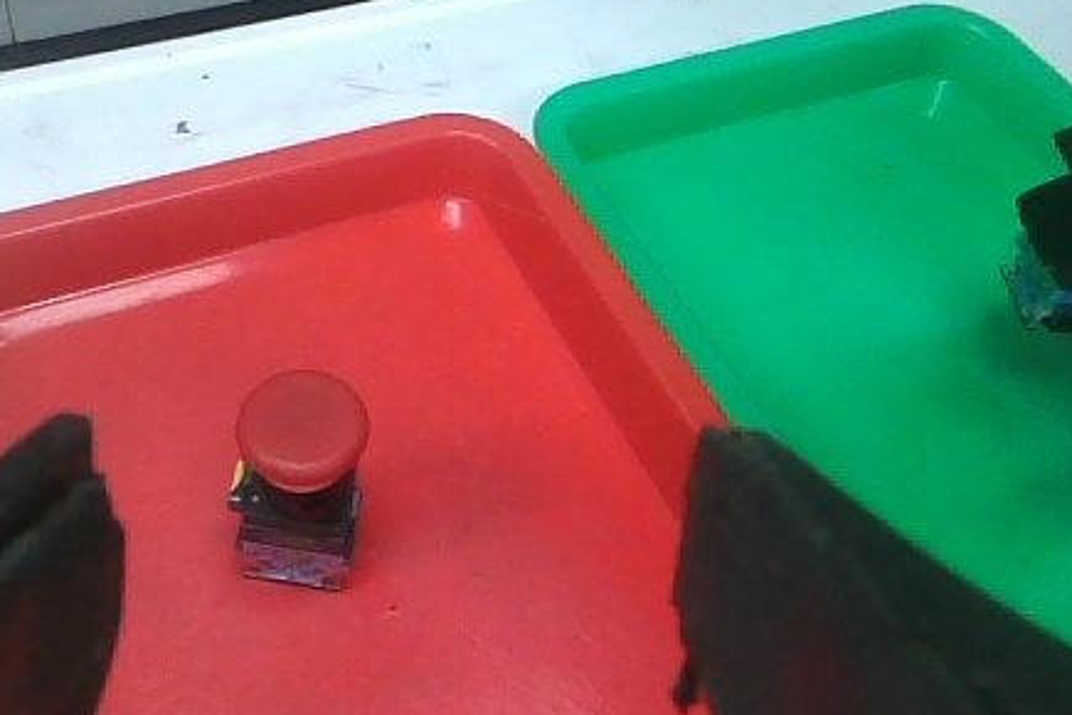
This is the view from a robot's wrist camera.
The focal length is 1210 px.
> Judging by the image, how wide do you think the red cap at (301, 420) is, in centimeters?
3.7 cm
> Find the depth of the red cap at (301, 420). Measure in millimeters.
349 mm
